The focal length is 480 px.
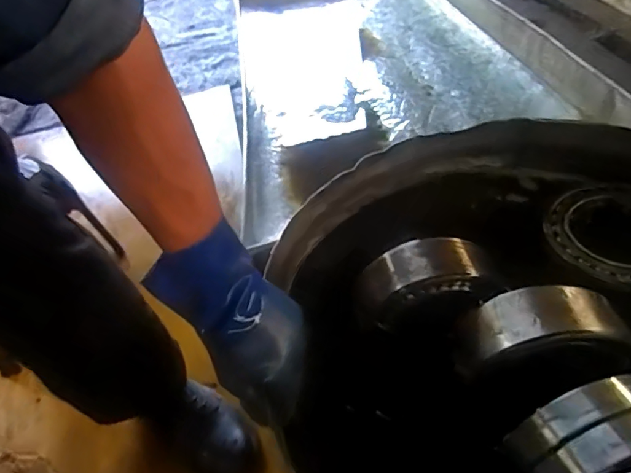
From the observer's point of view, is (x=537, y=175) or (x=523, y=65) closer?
(x=537, y=175)

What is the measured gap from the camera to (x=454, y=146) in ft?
2.327

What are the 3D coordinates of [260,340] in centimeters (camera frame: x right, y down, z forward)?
(-5.1, 9.5, 45.0)

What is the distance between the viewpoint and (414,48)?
148.5 cm

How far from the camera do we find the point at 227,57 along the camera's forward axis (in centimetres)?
208.5

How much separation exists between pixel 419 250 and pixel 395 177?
0.195 meters

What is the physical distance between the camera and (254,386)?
442mm

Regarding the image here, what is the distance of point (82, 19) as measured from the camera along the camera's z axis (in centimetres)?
24.6

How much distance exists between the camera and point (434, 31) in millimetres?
1574

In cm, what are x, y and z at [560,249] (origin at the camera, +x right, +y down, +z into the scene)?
(29.7, 1.4, 60.7)

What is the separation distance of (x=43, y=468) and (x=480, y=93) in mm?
1175

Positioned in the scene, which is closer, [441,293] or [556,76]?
[441,293]

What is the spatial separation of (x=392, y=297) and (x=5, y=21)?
1.488ft

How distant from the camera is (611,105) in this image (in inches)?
37.91

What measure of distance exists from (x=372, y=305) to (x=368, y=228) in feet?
0.555

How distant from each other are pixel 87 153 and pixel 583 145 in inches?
24.52

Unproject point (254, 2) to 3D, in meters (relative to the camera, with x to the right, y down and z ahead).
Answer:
(-0.267, -1.031, 1.999)

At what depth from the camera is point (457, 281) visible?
53.5 cm

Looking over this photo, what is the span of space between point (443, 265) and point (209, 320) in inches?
10.07

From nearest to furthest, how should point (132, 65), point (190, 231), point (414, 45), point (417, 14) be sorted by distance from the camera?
point (132, 65)
point (190, 231)
point (414, 45)
point (417, 14)

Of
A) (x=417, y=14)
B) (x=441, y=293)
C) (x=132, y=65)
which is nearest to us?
(x=132, y=65)

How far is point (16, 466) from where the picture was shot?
23.53 inches

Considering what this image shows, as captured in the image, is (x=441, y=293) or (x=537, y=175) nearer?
(x=441, y=293)
